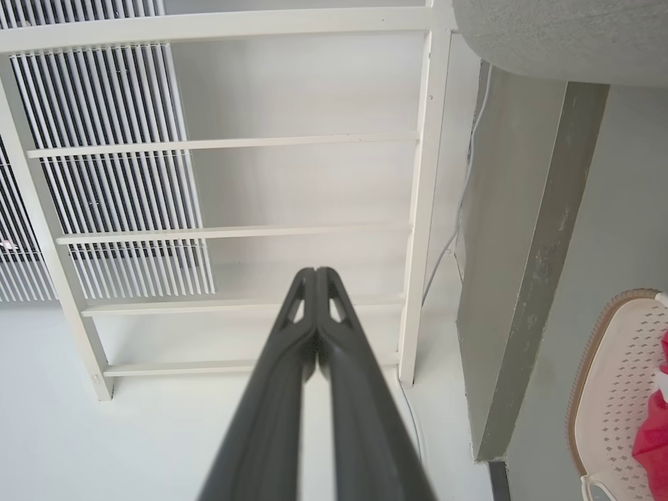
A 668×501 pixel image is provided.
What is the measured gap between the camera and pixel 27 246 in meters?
0.957

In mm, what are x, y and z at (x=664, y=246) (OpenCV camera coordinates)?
(455, -6, 493)

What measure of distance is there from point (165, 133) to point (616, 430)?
936mm

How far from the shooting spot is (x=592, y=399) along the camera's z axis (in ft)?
1.563

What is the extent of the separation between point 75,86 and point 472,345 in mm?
1125

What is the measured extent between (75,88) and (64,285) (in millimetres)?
455

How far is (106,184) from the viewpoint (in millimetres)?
747

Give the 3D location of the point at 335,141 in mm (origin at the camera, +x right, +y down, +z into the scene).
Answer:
(4, -225, 713)

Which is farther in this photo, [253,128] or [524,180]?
[253,128]

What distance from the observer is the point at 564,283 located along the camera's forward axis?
2.289 ft

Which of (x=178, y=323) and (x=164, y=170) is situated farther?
(x=178, y=323)

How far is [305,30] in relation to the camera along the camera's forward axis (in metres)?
0.630

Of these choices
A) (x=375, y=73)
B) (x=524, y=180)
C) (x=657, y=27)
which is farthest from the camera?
(x=375, y=73)

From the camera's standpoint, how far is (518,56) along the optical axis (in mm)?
302

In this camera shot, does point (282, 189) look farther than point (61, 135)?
Yes

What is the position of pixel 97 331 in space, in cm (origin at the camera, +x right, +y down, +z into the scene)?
(-70.0, 24.1, 96.7)

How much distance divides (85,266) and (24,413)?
19.82 inches

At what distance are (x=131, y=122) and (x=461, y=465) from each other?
3.835ft

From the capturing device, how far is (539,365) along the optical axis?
2.573 feet

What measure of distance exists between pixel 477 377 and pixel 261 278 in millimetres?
664

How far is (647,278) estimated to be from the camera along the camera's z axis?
51.9 cm

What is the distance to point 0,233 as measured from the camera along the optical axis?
92.7 cm

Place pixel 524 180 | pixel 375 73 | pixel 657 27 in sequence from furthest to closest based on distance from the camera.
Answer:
pixel 375 73
pixel 524 180
pixel 657 27
